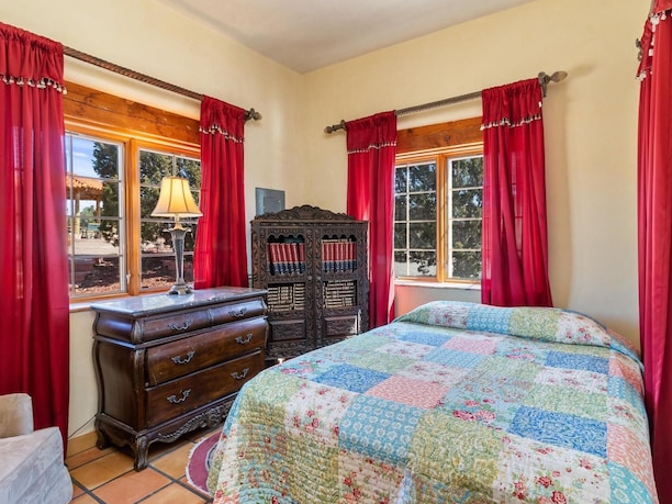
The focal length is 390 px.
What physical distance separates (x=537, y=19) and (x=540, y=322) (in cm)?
213

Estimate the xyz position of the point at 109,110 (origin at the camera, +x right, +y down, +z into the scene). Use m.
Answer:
(-1.46, -0.91, 2.50)

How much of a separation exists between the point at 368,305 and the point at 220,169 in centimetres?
166

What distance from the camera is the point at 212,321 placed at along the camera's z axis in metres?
2.46

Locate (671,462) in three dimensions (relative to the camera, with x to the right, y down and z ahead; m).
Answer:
(1.29, 0.81, 1.47)

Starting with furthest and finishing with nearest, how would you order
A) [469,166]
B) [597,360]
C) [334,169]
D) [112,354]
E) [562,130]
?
[334,169] → [469,166] → [562,130] → [112,354] → [597,360]

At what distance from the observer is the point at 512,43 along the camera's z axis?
2.82 metres

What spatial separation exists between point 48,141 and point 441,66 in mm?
2773

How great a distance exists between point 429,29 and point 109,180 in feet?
8.80

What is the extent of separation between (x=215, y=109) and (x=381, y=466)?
107 inches

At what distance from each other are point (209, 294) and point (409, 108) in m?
2.18

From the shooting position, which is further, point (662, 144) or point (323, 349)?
point (323, 349)

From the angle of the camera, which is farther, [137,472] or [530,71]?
[530,71]

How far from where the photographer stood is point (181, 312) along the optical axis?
2314 mm

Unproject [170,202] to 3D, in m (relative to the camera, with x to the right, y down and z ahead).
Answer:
(-1.05, -0.31, 2.47)

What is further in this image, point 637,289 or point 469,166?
point 469,166

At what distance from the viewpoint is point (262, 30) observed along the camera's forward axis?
308 centimetres

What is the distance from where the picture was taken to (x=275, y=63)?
3642 millimetres

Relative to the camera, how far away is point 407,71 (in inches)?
130

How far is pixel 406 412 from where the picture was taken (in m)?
1.33

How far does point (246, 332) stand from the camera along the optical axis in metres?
2.68

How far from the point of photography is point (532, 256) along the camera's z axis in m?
2.62

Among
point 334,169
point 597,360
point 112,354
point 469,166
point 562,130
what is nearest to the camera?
point 597,360
